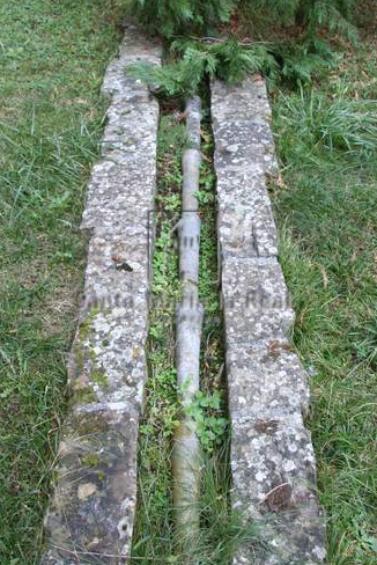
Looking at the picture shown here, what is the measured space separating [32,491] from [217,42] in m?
3.61

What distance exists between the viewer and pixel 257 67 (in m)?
4.31

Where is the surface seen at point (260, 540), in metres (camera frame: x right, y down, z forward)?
(0.27, 0.95, 2.23)

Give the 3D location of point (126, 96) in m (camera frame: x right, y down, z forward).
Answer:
(-0.45, -1.35, 4.30)

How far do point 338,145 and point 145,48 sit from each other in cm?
183

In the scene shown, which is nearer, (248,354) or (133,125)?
(248,354)

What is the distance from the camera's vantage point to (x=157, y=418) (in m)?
2.77

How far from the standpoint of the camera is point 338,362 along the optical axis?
297 centimetres

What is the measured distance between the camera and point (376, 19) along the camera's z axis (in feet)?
16.9

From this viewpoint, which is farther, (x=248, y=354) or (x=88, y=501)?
(x=248, y=354)

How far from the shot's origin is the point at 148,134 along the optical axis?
3996mm

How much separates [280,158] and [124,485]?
8.13 ft

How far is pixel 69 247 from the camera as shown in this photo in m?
3.42

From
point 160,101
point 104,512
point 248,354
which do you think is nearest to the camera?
point 104,512

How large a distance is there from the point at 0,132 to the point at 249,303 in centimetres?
225

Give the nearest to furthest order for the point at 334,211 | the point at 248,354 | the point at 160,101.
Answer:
the point at 248,354 < the point at 334,211 < the point at 160,101

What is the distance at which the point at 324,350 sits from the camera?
9.91ft

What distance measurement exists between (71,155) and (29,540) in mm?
2438

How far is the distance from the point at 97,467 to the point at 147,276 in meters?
1.09

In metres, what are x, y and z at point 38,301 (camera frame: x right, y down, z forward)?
(-0.80, 0.10, 3.16)

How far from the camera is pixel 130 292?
3032mm

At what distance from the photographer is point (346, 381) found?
114 inches

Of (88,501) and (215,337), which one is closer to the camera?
(88,501)
